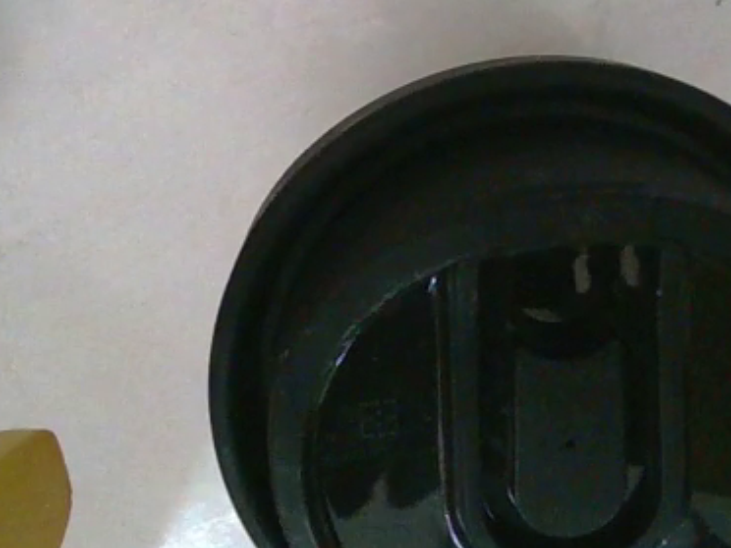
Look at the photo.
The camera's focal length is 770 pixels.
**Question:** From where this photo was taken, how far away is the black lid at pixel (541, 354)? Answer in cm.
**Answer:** 9.8 cm

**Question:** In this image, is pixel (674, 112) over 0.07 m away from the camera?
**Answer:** Yes

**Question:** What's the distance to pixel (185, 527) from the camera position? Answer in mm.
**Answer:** 261 mm

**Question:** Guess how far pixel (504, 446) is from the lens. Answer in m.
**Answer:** 0.103 m

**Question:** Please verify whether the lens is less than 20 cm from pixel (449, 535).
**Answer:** Yes

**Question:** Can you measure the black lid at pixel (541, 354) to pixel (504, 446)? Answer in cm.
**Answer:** 1.4 cm

